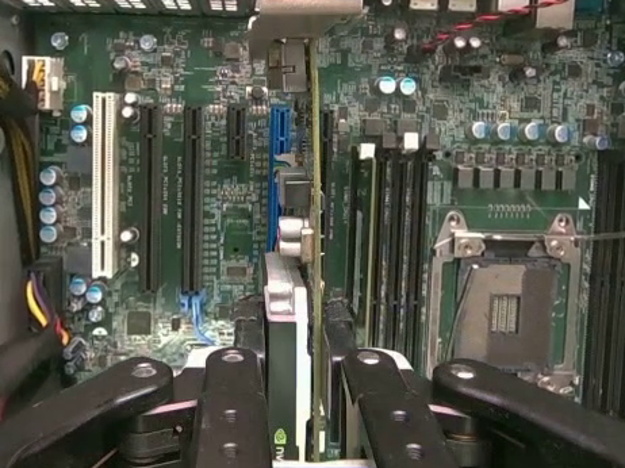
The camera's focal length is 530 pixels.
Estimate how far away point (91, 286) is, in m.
0.25
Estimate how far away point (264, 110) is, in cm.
25.7
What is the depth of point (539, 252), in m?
0.26
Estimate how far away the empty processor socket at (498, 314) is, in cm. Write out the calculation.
True span ≈ 4.7 cm
Opposite edges: (460, 312), (551, 317)
Apparent span = √((551 − 460)² + (317 − 312)²) = 91 px
Distance from the camera = focal length × true span ÷ apparent span = 530 × 4.7 ÷ 91 = 27.4 cm
